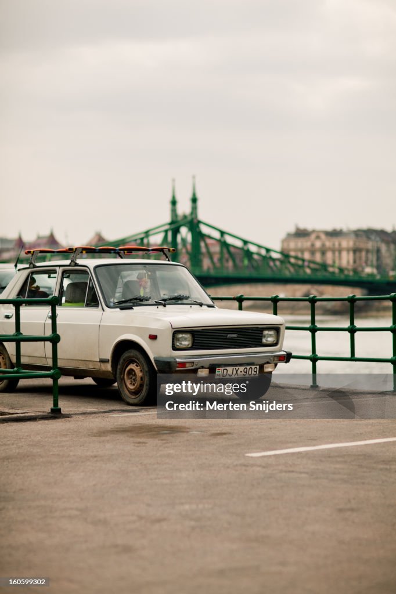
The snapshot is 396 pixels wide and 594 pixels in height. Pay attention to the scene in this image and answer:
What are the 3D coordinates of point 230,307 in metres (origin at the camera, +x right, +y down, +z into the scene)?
(2.68, 0.85, 79.81)

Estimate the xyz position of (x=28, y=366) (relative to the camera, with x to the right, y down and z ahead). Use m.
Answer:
(-1.91, 0.79, 10.77)

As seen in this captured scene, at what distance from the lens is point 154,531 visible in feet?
14.2

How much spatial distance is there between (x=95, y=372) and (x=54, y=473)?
411cm

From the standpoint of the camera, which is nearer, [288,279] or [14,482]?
[14,482]

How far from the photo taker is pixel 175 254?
7644cm

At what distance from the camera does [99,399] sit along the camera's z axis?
33.2 feet

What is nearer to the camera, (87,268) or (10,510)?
(10,510)

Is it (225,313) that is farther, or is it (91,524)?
(225,313)

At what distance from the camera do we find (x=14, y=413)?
27.7 feet

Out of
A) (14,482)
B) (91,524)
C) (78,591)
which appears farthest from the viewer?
(14,482)

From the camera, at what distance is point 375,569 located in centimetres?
375

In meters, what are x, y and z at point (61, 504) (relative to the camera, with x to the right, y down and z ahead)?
(-0.70, 1.06, 4.88)

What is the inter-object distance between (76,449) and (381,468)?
2.11 meters

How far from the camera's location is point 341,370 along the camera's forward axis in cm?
3362

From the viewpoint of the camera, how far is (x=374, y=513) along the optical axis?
4.66 meters

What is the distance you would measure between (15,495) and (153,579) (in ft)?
5.70

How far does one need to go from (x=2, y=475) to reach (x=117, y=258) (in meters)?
5.34

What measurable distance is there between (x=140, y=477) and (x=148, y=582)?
2.02 metres

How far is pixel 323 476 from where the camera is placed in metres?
5.56

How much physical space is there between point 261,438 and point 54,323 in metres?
2.50

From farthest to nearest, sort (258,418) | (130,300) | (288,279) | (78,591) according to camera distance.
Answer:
(288,279), (130,300), (258,418), (78,591)

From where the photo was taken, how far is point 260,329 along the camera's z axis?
9.76 m
